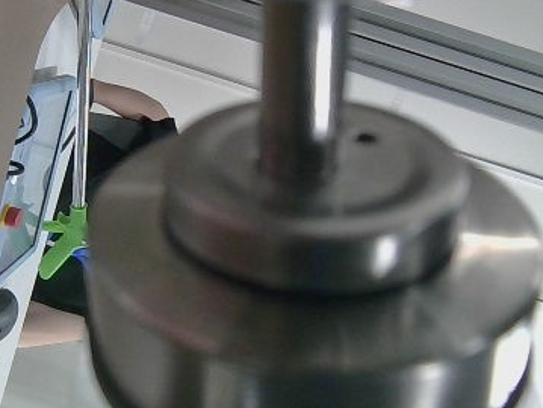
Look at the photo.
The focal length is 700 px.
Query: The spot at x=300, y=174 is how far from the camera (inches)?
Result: 5.9 inches
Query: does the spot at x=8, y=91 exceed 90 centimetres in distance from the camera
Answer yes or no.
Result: no
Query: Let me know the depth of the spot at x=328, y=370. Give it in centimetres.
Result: 13.0 centimetres
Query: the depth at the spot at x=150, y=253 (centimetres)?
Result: 15.2 centimetres
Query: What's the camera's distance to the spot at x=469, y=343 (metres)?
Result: 0.139 metres
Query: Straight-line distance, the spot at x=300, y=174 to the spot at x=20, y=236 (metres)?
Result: 0.942 metres
